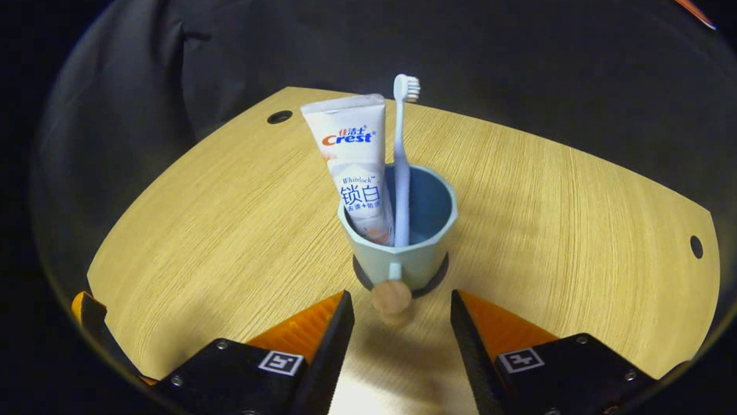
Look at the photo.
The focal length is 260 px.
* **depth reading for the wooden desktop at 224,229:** 285 mm
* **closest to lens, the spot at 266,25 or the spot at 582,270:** the spot at 582,270
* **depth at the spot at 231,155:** 399 mm
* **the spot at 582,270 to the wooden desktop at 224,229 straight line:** 424 mm
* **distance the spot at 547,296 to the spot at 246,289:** 298 mm
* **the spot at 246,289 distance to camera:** 228 mm
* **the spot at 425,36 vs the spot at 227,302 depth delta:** 44 mm
